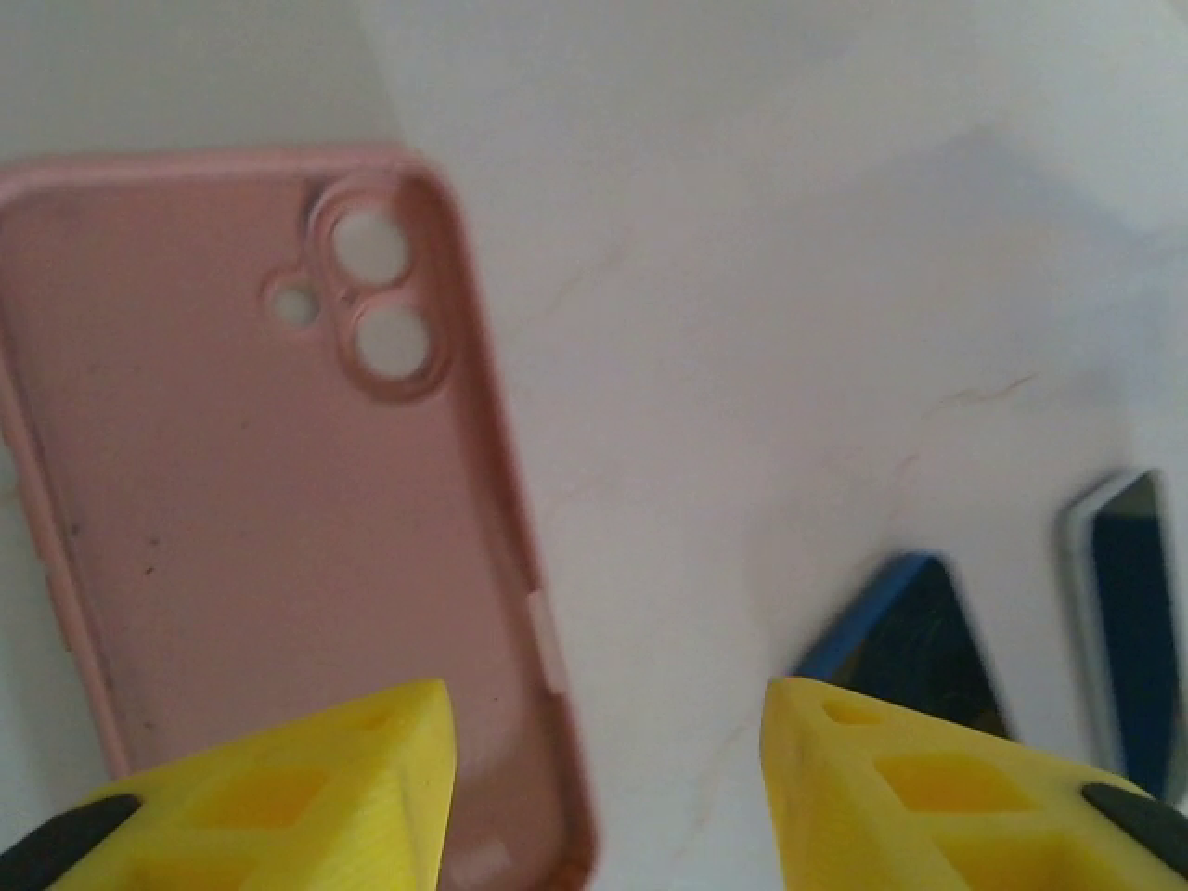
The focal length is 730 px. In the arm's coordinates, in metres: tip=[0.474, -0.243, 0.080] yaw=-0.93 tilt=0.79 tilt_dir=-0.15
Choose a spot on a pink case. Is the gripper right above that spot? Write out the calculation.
Pink case: at (283, 533)
Where the gripper would land: (438, 648)
Gap right in the picture ≈ -0.028 m
Gap up in the picture ≈ 0.022 m
Picture right, in the arm's axes = (cos(yaw), sin(yaw)) = (cos(-0.93), sin(-0.93)) = (0.598, -0.802)
Picture up, in the arm's axes = (-sin(yaw), cos(yaw)) = (0.802, 0.598)
Move = gap right × picture right + gap up × picture up = -0.028 × (0.598, -0.802) + 0.022 × (0.802, 0.598) = (0.001, 0.036) m
Target = tip + move = (0.474, -0.243) + (0.001, 0.036) = (0.475, -0.207) m
Length of the move = √(0.001² + 0.036²) = 0.036 m
Lined up (within 0.02 m)? 0.036 ≥ 0.02, so no
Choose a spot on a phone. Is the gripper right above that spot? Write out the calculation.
Phone: at (1116, 565)
Where the gripper would land: (438, 648)
Gap right in the picture ≈ 0.265 m
Gap up in the picture ≈ -0.001 m
Picture right, in the arm's axes = (cos(yaw), sin(yaw)) = (cos(-0.93), sin(-0.93)) = (0.598, -0.802)
Picture up, in the arm's axes = (-sin(yaw), cos(yaw)) = (0.802, 0.598)
Move = gap right × picture right + gap up × picture up = 0.265 × (0.598, -0.802) + (-0.001) × (0.802, 0.598) = (0.158, -0.213) m
Target = tip + move = (0.474, -0.243) + (0.158, -0.213) = (0.632, -0.456) m
Length of the move = √(0.158² + (-0.213)²) = 0.265 m
Lined up (within 0.02 m)? 0.265 ≥ 0.02, so no
